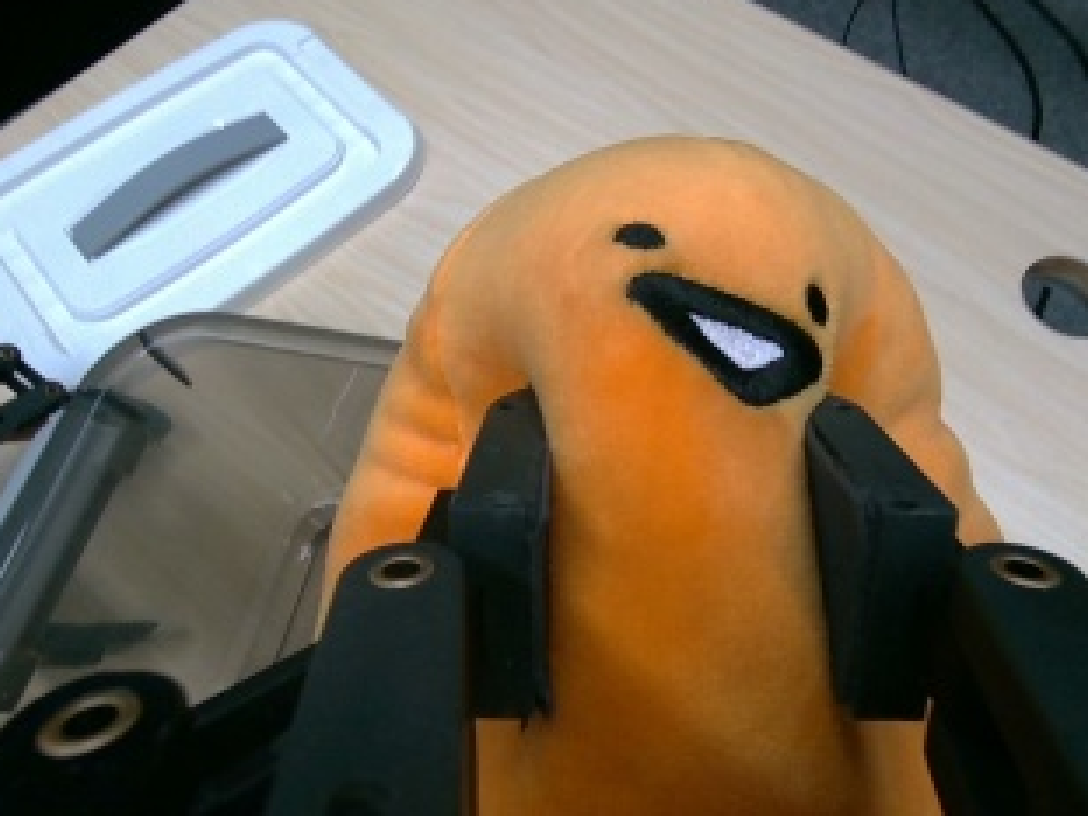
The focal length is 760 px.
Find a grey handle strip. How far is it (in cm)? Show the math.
Position in the image: (225, 145)
Opposite edges: (76, 240), (268, 119)
Apparent size = sqrt((268 - 76)^2 + (240 - 119)^2) = 227 px
True size ≈ 12.3 cm
Depth = focal length * true size / apparent size = 760 * 12.3 / 227 = 41.2 cm
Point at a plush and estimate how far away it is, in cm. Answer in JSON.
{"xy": [669, 285], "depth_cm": 8.1}
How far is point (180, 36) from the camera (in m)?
0.485
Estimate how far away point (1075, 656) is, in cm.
5.8
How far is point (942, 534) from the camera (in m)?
0.071
